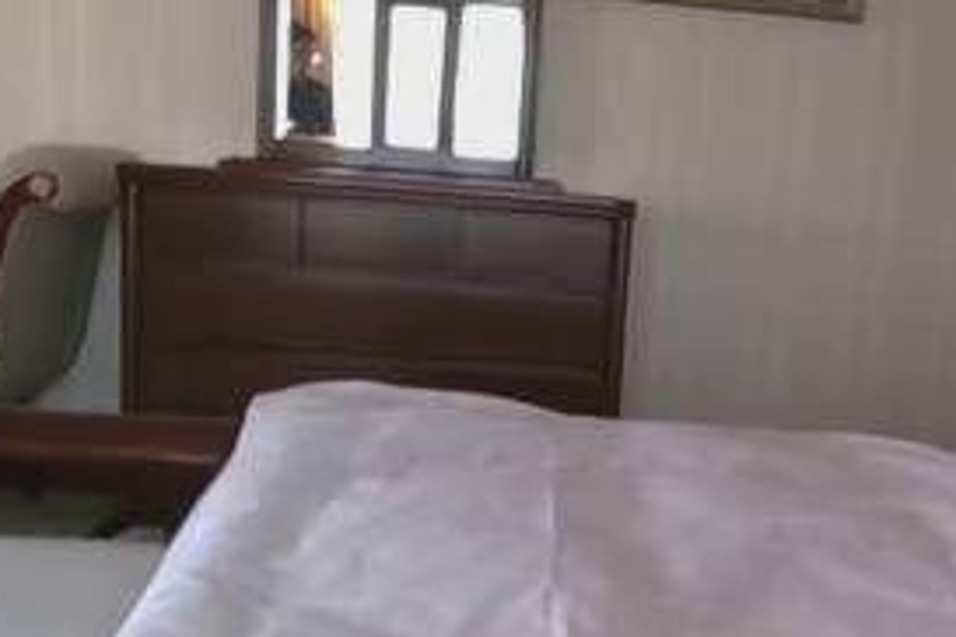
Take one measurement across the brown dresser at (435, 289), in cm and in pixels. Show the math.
True size ≈ 113.1 cm
Edge pixels: (123, 288), (624, 291)
Size in pixels = √((624 - 123)² + (291 - 288)²) = 501 px
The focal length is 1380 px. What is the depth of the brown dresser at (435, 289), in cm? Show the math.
Depth = focal length × true size / size in pixels = 1380 × 113.1 / 501 = 311.5 cm
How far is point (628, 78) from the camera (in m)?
3.62
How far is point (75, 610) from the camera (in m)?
1.43
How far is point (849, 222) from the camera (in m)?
3.77
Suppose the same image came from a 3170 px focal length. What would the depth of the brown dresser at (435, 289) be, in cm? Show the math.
Depth = focal length × true size / size in pixels = 3170 × 113.1 / 501 = 715.6 cm
